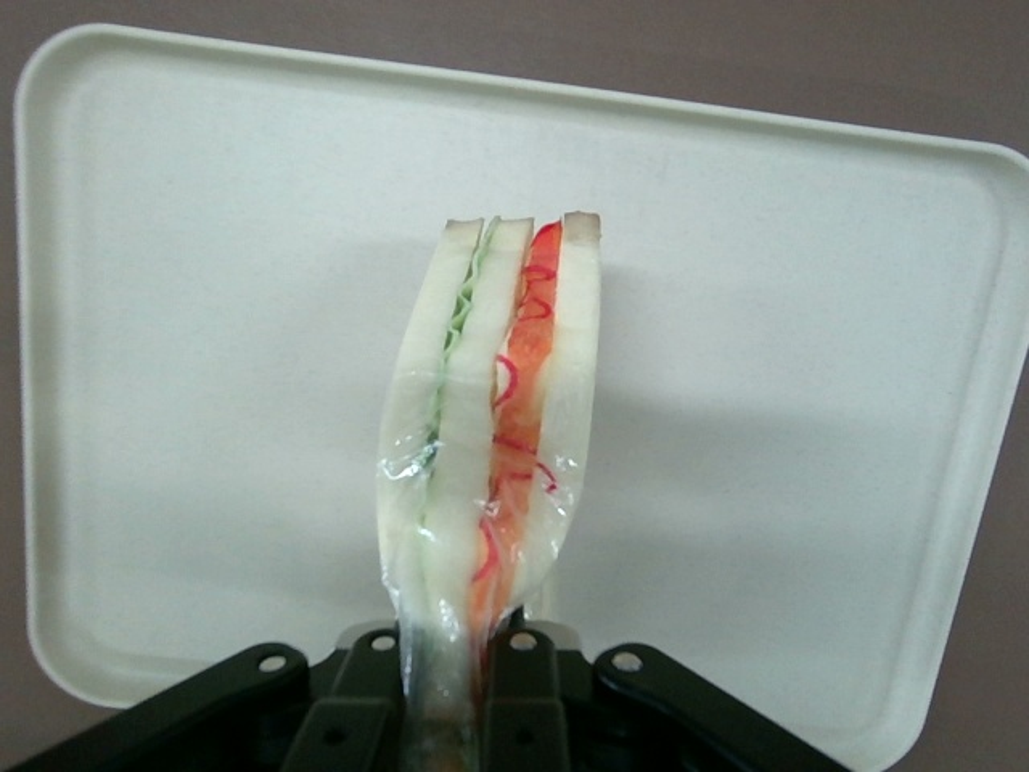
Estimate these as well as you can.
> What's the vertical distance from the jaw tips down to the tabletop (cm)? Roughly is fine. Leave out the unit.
9
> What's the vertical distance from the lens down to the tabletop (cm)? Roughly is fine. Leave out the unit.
24
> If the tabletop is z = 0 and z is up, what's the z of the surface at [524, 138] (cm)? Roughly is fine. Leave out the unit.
0
